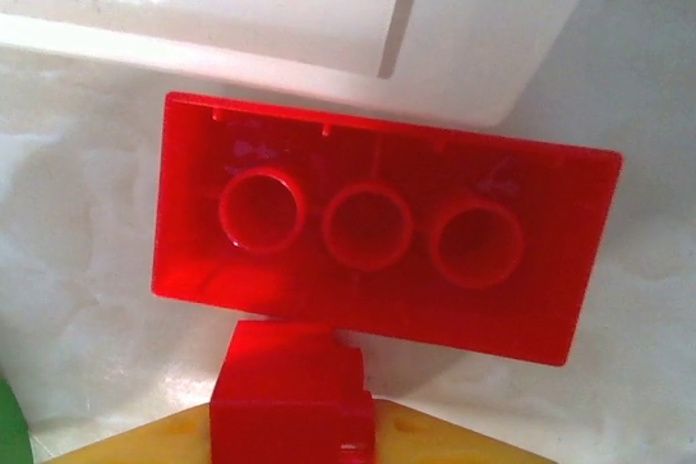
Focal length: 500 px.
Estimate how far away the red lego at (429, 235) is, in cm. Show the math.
Physical size ~ 6.3 cm
Opposite edges: (160, 197), (593, 259)
Size in pixels = sqrt((593 - 160)**2 + (259 - 197)**2) = 437 px
Distance = focal length * physical size / size in pixels = 500 * 6.3 / 437 = 7.2 cm
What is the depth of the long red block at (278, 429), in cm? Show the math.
Physical size ~ 2.5 cm
Opposite edges: (211, 429), (373, 429)
Size in pixels = 373 - 211 = 162 px
Distance = focal length * physical size / size in pixels = 500 * 2.5 / 162 = 7.7 cm
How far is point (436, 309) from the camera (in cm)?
7.6
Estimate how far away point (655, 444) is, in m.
0.098
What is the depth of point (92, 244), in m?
0.105
